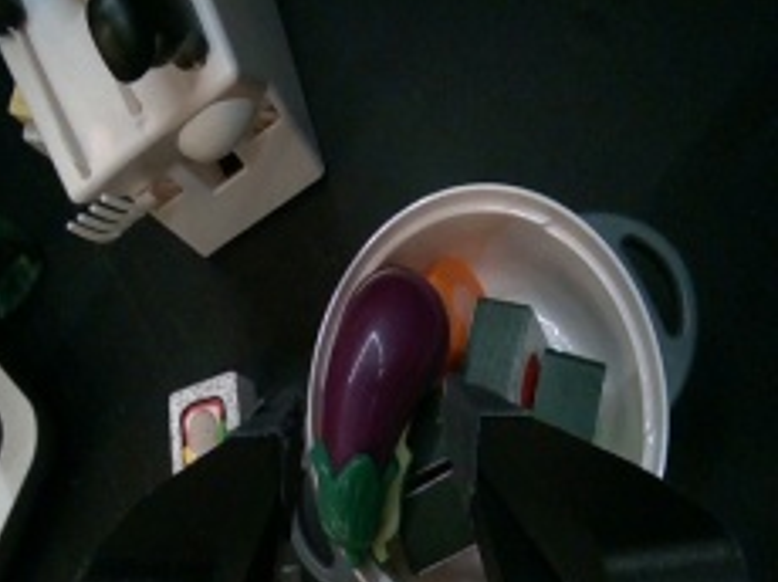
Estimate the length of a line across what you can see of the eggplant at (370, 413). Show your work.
True size ≈ 2.9 cm
Edge pixels: (322, 397), (408, 426)
Size in pixels = √((408 − 322)² + (426 − 397)²) = 91 px
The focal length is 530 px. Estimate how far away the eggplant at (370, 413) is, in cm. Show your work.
Depth = focal length × true size ÷ size in pixels = 530 × 2.9 ÷ 91 = 16.9 cm
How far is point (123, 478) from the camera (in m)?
0.27
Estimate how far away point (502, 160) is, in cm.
23.6
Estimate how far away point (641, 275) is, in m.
0.17
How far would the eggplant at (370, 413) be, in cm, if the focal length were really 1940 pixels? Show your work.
Depth = focal length × true size ÷ size in pixels = 1940 × 2.9 ÷ 91 = 61.8 cm
